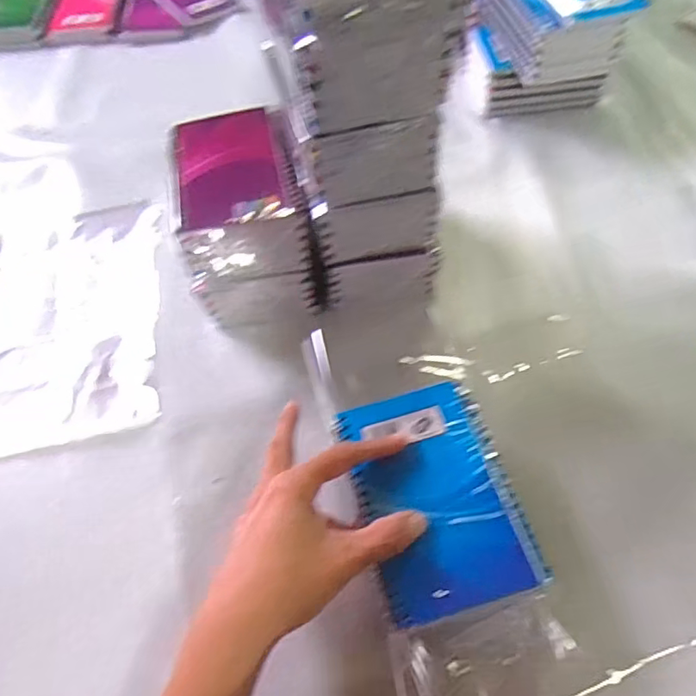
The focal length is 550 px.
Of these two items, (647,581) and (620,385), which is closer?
(647,581)

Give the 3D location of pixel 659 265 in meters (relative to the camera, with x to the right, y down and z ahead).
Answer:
(0.269, -0.071, 0.479)

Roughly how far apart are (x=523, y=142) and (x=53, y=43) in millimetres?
606

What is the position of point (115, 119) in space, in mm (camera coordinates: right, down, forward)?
(-276, -272, 658)

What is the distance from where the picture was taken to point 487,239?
50.6 centimetres

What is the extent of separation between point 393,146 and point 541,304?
0.194 m

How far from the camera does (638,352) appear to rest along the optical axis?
0.434 metres

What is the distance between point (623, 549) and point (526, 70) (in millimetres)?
437

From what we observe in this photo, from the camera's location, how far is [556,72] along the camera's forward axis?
21.17 inches

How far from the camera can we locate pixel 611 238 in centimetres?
50.4

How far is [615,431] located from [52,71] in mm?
750

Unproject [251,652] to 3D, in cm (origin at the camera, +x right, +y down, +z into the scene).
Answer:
(-4.4, 13.9, 25.2)

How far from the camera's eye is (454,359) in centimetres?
44.2

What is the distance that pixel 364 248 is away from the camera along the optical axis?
16.43 inches

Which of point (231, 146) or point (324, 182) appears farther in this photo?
point (231, 146)

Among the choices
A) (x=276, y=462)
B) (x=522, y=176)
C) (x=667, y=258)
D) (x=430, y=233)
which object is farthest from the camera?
(x=522, y=176)

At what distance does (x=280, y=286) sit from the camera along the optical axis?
43.7cm

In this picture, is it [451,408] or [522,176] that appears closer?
[451,408]

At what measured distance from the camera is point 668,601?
13.32 inches

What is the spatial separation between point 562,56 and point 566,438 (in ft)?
1.206

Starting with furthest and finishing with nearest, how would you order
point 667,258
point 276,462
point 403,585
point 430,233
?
point 667,258 > point 430,233 > point 276,462 > point 403,585

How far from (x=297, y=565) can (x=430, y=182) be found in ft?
0.881

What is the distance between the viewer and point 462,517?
0.319 meters
